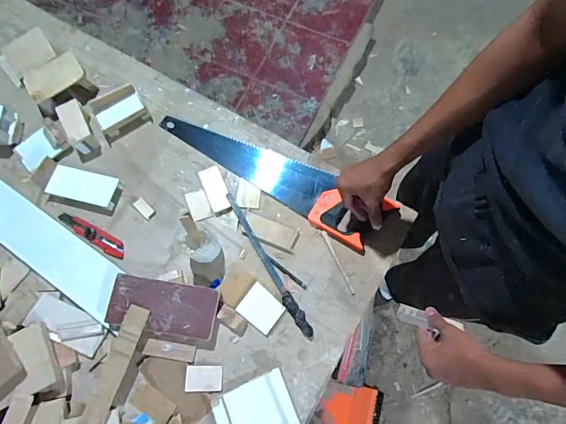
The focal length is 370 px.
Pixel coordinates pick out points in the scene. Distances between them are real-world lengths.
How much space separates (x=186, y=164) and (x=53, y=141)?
290 mm

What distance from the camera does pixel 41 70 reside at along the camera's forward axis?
0.797 meters

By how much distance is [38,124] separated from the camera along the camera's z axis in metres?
0.814

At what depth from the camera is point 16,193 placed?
76.8cm

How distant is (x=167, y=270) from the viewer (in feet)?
2.353

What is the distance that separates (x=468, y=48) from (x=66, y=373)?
71.06 inches

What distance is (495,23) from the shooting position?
1.621m

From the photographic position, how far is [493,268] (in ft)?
1.490

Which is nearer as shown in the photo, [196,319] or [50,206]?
[196,319]

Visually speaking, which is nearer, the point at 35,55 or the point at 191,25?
the point at 35,55

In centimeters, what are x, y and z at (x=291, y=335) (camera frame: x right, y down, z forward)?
(1.6, 22.9, 68.3)

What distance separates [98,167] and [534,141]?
76.5 cm

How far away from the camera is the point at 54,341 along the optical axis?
2.192ft

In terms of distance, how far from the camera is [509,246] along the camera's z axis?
41.1cm

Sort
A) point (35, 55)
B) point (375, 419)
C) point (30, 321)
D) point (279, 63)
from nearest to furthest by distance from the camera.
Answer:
point (30, 321)
point (35, 55)
point (375, 419)
point (279, 63)

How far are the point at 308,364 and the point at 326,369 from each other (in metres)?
0.035

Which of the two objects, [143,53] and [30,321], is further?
[143,53]

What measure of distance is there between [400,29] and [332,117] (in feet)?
1.716

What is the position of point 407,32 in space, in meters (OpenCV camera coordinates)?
(0.546, -0.788, 1.612)

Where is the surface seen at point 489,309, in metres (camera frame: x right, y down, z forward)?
(0.283, 0.134, 0.506)

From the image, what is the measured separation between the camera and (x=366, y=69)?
1580mm

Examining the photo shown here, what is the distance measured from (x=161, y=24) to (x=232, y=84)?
42.0 centimetres

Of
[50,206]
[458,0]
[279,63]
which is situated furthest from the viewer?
[458,0]
